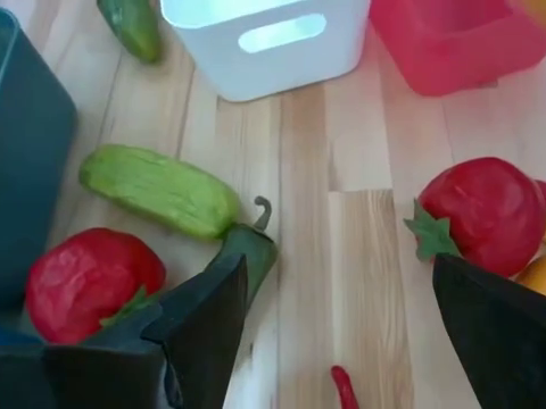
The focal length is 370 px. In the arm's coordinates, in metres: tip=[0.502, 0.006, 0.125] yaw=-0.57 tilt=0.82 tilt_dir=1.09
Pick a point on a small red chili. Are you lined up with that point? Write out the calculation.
Small red chili: at (342, 382)
Spot straight below the gripper: (346, 332)
Offset right in the picture: about -0.003 m
Offset up in the picture: about -0.027 m
Picture right, in the arm's axes = (cos(yaw), sin(yaw)) = (cos(-0.57), sin(-0.57)) = (0.842, -0.540)
Picture up, in the arm's axes = (-sin(yaw), cos(yaw)) = (0.540, 0.842)
Move = offset right * picture right + offset up * picture up = -0.003 * (0.842, -0.540) + (-0.027) * (0.540, 0.842) = (-0.017, -0.021) m
New position = tip + move = (0.502, 0.006) + (-0.017, -0.021) = (0.485, -0.015) m
Length of the move = sqrt((-0.017)^2 + (-0.021)^2) = 0.027 m
Lined up (within 0.02 m)? 0.027 >= 0.02, so no
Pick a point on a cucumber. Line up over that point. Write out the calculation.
Cucumber: at (156, 185)
Spot straight below the gripper: (346, 332)
Offset right in the picture: about -0.111 m
Offset up in the picture: about 0.083 m
Picture right, in the arm's axes = (cos(yaw), sin(yaw)) = (cos(-0.57), sin(-0.57)) = (0.842, -0.540)
Picture up, in the arm's axes = (-sin(yaw), cos(yaw)) = (0.540, 0.842)
Move = offset right * picture right + offset up * picture up = -0.111 * (0.842, -0.540) + 0.083 * (0.540, 0.842) = (-0.049, 0.130) m
New position = tip + move = (0.502, 0.006) + (-0.049, 0.130) = (0.453, 0.136) m
Length of the move = sqrt((-0.049)^2 + 0.130^2) = 0.139 m
Lined up to begin with (within 0.02 m)? 0.139 >= 0.02, so no
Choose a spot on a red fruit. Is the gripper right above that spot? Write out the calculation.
Red fruit: at (94, 272)
Spot straight below the gripper: (346, 332)
Offset right in the picture: about -0.127 m
Offset up in the picture: about 0.023 m
Picture right, in the arm's axes = (cos(yaw), sin(yaw)) = (cos(-0.57), sin(-0.57)) = (0.842, -0.540)
Picture up, in the arm's axes = (-sin(yaw), cos(yaw)) = (0.540, 0.842)
Move = offset right * picture right + offset up * picture up = -0.127 * (0.842, -0.540) + 0.023 * (0.540, 0.842) = (-0.095, 0.088) m
New position = tip + move = (0.502, 0.006) + (-0.095, 0.088) = (0.407, 0.094) m
Length of the move = sqrt((-0.095)^2 + 0.088^2) = 0.129 m
Lined up (within 0.02 m)? 0.129 >= 0.02, so no
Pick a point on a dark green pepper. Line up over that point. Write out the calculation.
Dark green pepper: at (247, 242)
Spot straight below the gripper: (346, 332)
Offset right in the picture: about -0.054 m
Offset up in the picture: about 0.046 m
Picture right, in the arm's axes = (cos(yaw), sin(yaw)) = (cos(-0.57), sin(-0.57)) = (0.842, -0.540)
Picture up, in the arm's axes = (-sin(yaw), cos(yaw)) = (0.540, 0.842)
Move = offset right * picture right + offset up * picture up = -0.054 * (0.842, -0.540) + 0.046 * (0.540, 0.842) = (-0.021, 0.068) m
New position = tip + move = (0.502, 0.006) + (-0.021, 0.068) = (0.481, 0.074) m
Length of the move = sqrt((-0.021)^2 + 0.068^2) = 0.071 m
Lined up to begin with (within 0.02 m)? 0.071 >= 0.02, so no
